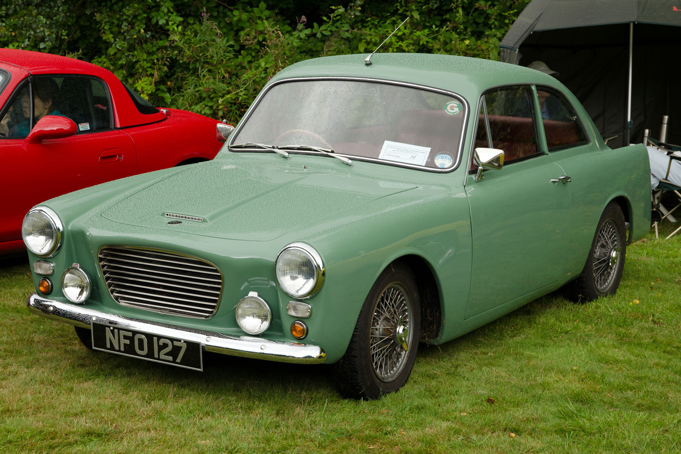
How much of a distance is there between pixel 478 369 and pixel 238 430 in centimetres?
150

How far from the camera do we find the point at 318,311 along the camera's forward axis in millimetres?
3318

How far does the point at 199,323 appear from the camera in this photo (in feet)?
11.7

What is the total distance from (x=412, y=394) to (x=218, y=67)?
7.95 meters

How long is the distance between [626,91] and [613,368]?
766cm

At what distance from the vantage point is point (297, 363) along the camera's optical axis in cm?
361

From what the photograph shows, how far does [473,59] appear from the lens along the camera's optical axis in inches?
203

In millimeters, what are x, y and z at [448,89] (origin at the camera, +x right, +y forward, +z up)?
(624, 4484, 795)

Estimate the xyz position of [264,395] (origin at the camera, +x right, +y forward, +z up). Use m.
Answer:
(-0.38, 3.84, -0.83)

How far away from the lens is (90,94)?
6.21 m

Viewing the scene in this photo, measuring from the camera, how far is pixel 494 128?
15.0ft

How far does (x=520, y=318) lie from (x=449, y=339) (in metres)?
1.29

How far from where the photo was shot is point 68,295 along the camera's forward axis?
3.80 metres

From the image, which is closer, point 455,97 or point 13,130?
point 455,97

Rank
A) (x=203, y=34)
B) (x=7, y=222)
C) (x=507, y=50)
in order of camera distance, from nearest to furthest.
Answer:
(x=7, y=222) → (x=507, y=50) → (x=203, y=34)

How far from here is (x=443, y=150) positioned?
432 centimetres

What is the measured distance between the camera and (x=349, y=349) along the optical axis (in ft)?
11.7

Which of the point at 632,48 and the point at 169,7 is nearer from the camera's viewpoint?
the point at 632,48

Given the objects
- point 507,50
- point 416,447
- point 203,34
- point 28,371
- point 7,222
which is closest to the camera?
point 416,447

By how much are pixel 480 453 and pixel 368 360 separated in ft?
2.18

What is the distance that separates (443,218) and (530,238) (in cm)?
88

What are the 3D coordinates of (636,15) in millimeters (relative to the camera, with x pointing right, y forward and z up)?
(3021, 7941, 2160)
